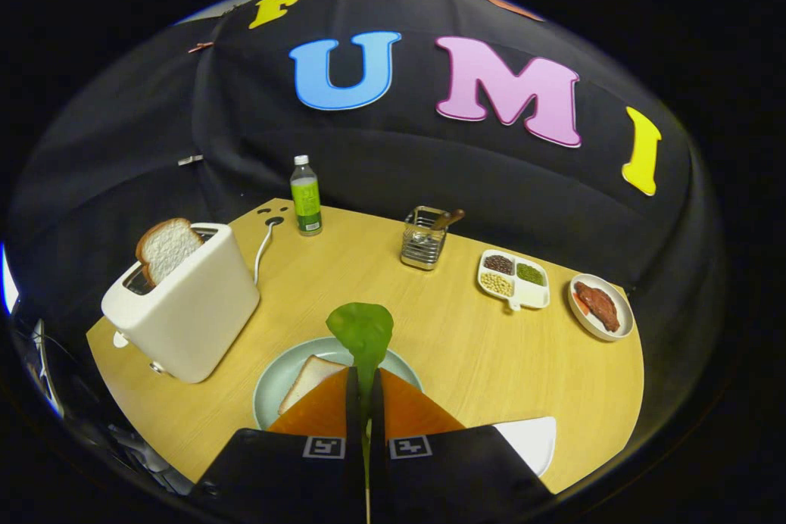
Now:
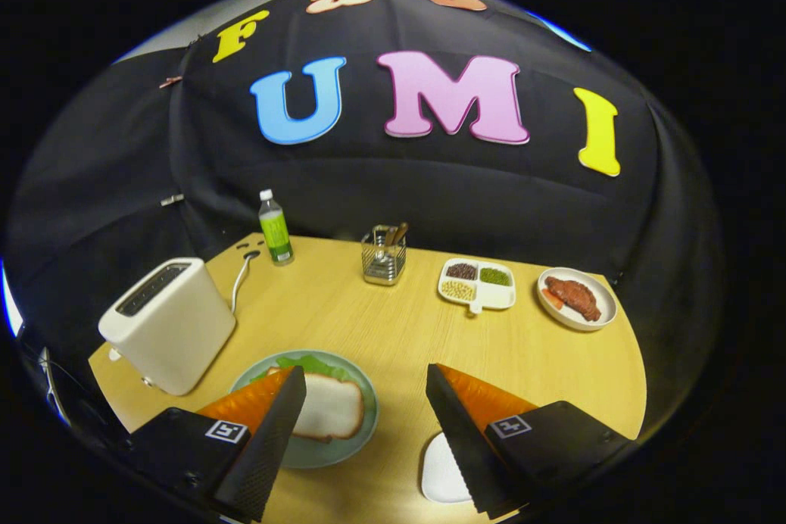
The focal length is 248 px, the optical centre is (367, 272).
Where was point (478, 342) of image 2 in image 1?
[514, 339]
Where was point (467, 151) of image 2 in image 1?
[518, 144]
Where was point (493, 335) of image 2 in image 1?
[527, 334]
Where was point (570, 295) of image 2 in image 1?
[596, 304]
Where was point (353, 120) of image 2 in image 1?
[401, 95]
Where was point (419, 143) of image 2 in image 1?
[470, 128]
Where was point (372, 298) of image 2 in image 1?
[410, 282]
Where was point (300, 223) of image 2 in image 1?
[329, 192]
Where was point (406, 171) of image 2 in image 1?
[453, 153]
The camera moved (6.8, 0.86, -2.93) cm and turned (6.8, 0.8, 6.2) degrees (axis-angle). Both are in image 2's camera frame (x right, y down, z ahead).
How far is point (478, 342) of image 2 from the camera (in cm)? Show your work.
Same point in image 1: (514, 339)
Lens distortion: too large to triangulate
Depth by eye ≈ 35.7 cm
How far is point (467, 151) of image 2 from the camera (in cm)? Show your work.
Same point in image 1: (518, 144)
Lens distortion: too large to triangulate
Depth by eye ≈ 49.8 cm
